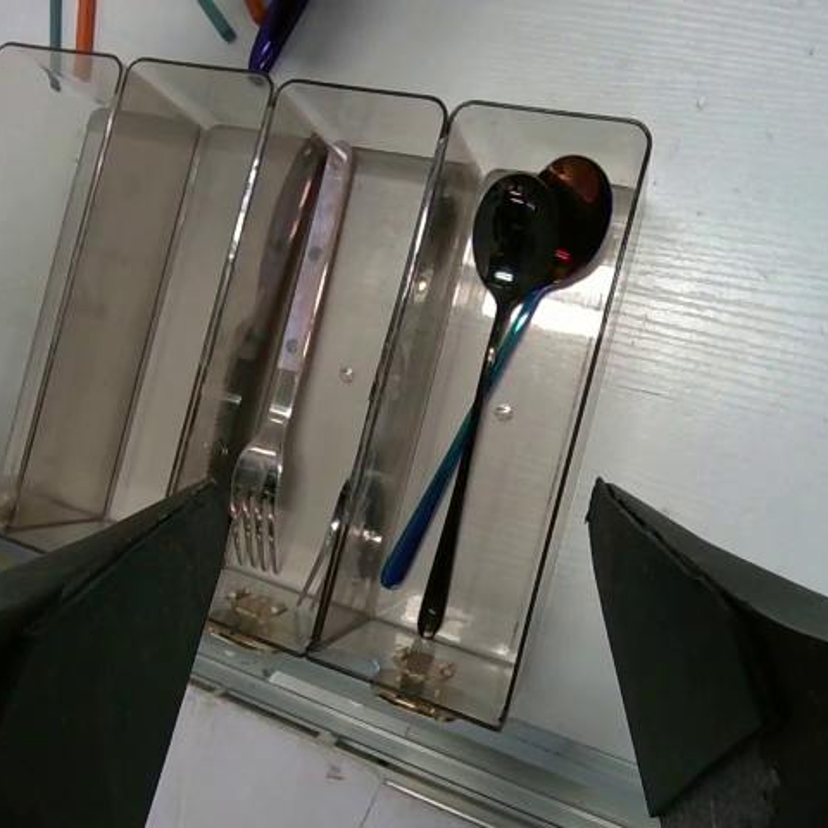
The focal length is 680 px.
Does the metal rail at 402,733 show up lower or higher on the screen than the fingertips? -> Lower
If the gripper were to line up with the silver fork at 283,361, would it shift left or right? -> Left
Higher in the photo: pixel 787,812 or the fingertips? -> The fingertips
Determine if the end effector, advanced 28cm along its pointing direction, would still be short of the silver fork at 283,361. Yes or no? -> No
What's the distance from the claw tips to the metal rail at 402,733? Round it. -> 21cm
